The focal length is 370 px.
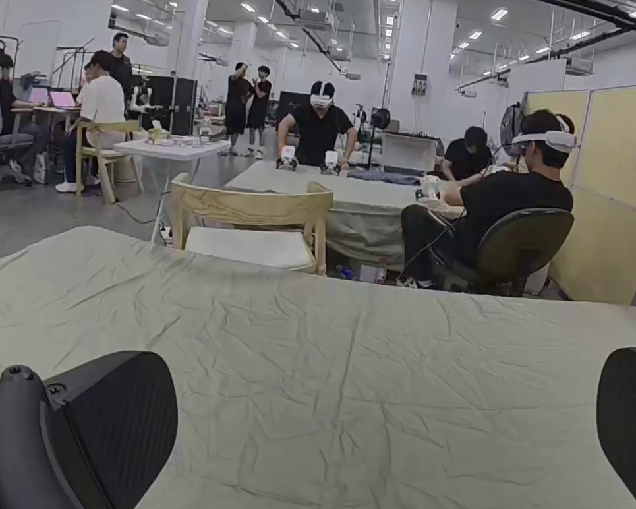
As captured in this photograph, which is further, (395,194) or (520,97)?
(520,97)

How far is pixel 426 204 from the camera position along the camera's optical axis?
2.000m

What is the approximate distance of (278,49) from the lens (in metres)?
7.408

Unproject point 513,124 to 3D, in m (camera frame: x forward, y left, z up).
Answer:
(2.670, -1.621, 1.048)

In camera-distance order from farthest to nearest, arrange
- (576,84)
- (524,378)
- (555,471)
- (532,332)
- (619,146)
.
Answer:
(576,84) → (619,146) → (532,332) → (524,378) → (555,471)

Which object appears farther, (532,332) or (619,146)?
(619,146)

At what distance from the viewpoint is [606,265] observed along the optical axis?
62.86 inches

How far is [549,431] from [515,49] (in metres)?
8.635

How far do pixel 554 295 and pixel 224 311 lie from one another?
2.113m

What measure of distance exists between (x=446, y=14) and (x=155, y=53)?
6421mm

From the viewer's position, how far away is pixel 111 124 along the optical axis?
2799mm

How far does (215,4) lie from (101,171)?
6502mm

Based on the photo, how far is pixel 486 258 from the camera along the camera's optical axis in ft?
4.571

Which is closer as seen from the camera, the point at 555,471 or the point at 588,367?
the point at 555,471

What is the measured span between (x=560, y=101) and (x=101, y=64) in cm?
388.6

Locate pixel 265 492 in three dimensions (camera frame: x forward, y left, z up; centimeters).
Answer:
(46.1, 8.5, -33.0)

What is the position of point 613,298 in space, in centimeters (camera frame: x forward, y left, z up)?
(149.6, -146.0, -30.6)

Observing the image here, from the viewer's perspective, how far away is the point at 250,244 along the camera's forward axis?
1.401 metres

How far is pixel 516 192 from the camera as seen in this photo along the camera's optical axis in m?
1.290

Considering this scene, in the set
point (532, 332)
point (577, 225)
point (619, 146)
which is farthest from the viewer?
point (577, 225)

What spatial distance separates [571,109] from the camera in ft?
6.722

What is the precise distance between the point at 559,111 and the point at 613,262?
4.468ft

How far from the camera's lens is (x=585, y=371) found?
2.255ft
